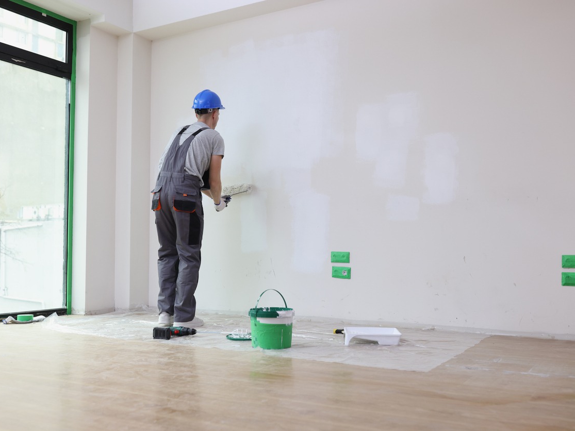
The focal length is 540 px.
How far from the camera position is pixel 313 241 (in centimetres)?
389

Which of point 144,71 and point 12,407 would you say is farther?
point 144,71

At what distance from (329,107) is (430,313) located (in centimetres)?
158

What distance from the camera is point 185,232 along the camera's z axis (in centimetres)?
342

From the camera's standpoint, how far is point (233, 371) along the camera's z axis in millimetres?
2207

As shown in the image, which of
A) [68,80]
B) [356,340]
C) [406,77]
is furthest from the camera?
[68,80]

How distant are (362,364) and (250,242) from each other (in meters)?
1.97

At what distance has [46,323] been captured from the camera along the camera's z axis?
374 cm

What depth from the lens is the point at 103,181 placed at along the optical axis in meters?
4.53

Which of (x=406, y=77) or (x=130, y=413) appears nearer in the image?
(x=130, y=413)

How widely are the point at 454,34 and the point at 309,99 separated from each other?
1076 mm

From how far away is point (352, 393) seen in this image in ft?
6.12

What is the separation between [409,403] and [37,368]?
60.6 inches

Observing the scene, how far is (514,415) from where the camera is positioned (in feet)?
5.21

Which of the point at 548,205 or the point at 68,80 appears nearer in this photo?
the point at 548,205

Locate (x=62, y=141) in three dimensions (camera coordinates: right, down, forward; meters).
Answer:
(-1.81, -0.60, 4.40)

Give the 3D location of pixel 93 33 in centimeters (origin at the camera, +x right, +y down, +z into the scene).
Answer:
(-159, -149, 447)

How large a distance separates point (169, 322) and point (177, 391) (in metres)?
1.68

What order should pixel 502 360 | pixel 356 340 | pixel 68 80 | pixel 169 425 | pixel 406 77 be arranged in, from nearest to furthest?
pixel 169 425 < pixel 502 360 < pixel 356 340 < pixel 406 77 < pixel 68 80

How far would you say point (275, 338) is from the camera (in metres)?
2.69

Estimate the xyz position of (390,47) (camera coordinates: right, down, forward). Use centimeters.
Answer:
(69, -114, 368)

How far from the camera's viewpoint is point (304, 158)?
13.0 feet

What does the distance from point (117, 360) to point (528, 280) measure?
2.31m
